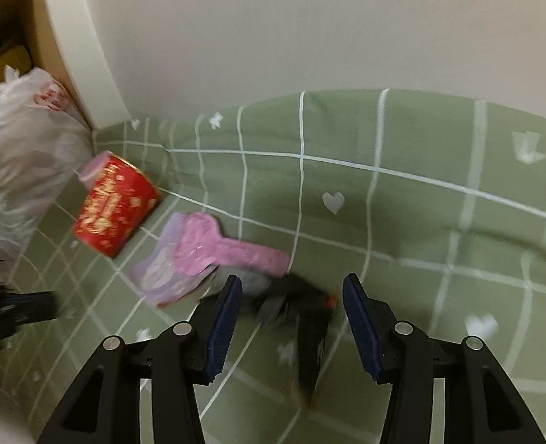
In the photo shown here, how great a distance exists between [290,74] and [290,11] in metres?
0.04

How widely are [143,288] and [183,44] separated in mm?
188

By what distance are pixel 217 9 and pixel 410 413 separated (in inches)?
8.01

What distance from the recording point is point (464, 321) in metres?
0.08

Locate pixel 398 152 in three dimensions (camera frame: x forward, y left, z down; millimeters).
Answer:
(91, -51, -28)

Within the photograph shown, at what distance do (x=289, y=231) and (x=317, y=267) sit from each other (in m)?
0.03

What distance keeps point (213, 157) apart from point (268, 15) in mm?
101

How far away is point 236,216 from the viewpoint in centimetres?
17.4

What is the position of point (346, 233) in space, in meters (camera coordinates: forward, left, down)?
(0.124, -0.037, 0.006)

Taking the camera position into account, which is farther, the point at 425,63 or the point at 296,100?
the point at 296,100

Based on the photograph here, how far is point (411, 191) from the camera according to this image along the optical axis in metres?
0.09

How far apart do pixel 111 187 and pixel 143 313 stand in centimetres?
10.1

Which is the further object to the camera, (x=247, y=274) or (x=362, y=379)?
(x=247, y=274)

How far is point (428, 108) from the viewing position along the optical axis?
7.7 centimetres

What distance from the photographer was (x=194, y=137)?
0.573 feet

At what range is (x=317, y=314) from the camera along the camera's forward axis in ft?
0.37

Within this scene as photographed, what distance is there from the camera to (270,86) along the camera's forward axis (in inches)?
5.38

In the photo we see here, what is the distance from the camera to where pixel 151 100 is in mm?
220

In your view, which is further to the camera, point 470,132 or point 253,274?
point 253,274

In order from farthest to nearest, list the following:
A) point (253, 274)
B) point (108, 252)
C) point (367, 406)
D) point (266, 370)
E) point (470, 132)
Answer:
1. point (108, 252)
2. point (253, 274)
3. point (266, 370)
4. point (367, 406)
5. point (470, 132)

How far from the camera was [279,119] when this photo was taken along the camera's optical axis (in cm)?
12.6

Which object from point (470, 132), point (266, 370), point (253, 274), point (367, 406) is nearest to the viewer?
point (470, 132)

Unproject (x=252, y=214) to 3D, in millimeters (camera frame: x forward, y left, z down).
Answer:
(163, 13, -5)
